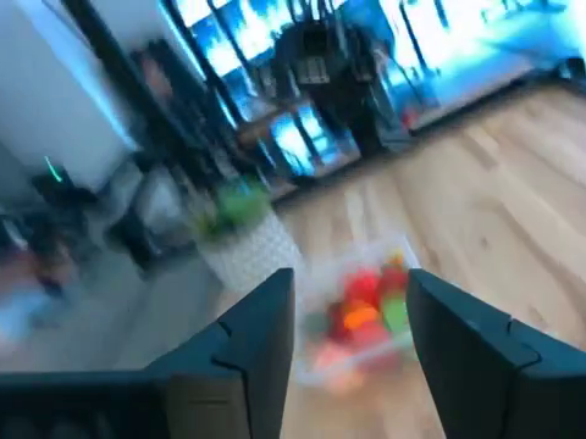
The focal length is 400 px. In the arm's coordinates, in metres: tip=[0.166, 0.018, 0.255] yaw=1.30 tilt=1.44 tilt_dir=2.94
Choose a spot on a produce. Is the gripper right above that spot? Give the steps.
Produce: at (361, 310)
Spot straight below the gripper: below the image
Error right in the image: about -0.078 m
Error up in the image: about 0.236 m
Image right, in the arm's axes = (cos(yaw), sin(yaw)) = (cos(1.30), sin(1.30)) = (0.267, 0.964)
Image up, in the arm's axes = (-sin(yaw), cos(yaw)) = (-0.964, 0.267)
Move = error right * image right + error up * image up = -0.078 * (0.267, 0.964) + 0.236 * (-0.964, 0.267) = (-0.248, -0.012) m
New position = tip + move = (0.166, 0.018) + (-0.248, -0.012) = (-0.082, 0.006) m
Distance to move = sqrt((-0.248)^2 + (-0.012)^2) = 0.248 m
Lined up (within 0.02 m)? 0.248 >= 0.02, so no
